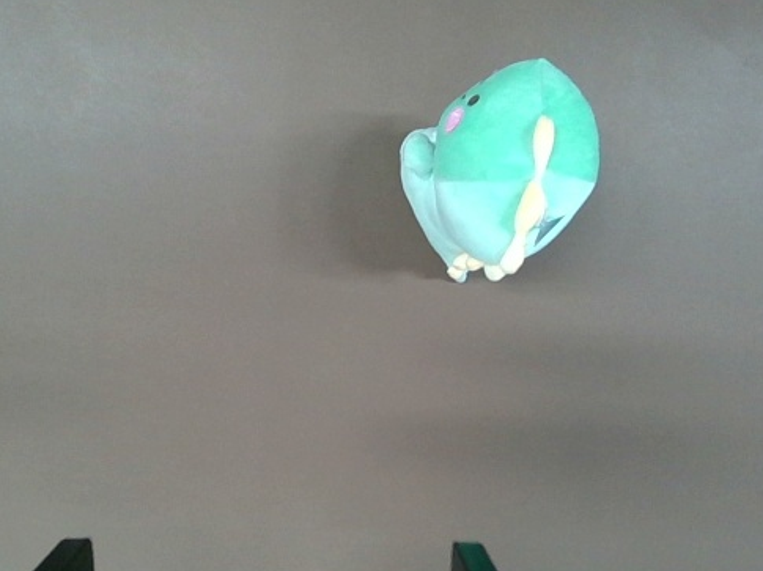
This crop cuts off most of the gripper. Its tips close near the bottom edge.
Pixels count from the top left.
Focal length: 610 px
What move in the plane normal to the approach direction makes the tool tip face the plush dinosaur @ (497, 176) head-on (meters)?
Right by 0.121m and up by 0.131m.
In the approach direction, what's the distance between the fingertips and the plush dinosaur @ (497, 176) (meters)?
0.218m.
